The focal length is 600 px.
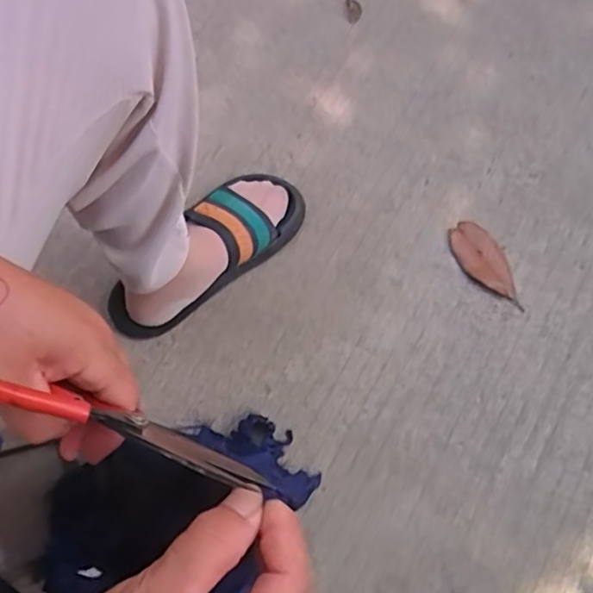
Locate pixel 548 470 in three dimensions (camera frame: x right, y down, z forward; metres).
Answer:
(0.293, 0.202, 0.701)

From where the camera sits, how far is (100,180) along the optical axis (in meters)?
0.462

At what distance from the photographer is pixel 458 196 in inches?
31.84

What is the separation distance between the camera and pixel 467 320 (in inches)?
30.12

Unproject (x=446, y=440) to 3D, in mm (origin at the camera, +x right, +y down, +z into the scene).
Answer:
(178, 171, 713)

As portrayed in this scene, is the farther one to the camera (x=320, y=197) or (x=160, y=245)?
(x=320, y=197)

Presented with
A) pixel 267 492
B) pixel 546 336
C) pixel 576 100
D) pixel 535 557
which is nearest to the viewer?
pixel 267 492

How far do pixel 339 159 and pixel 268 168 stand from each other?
0.098m

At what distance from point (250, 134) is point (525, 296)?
434 millimetres

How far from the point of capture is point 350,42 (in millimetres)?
904

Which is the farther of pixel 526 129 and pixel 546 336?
pixel 526 129

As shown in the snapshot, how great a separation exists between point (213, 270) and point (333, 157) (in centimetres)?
24.8

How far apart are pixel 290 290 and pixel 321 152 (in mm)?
205

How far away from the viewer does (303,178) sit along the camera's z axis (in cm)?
82.0

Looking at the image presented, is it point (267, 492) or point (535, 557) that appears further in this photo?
point (535, 557)

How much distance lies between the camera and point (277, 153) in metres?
0.838

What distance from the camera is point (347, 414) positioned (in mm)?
732

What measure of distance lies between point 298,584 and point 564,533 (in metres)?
0.556

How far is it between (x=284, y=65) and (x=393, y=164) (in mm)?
242

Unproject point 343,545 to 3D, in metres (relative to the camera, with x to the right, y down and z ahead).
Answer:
(0.054, 0.284, 0.688)

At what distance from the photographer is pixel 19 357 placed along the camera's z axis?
278 millimetres

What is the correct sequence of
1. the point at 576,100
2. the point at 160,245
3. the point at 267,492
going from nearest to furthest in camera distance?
the point at 267,492 < the point at 160,245 < the point at 576,100

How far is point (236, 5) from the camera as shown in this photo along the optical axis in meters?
0.947
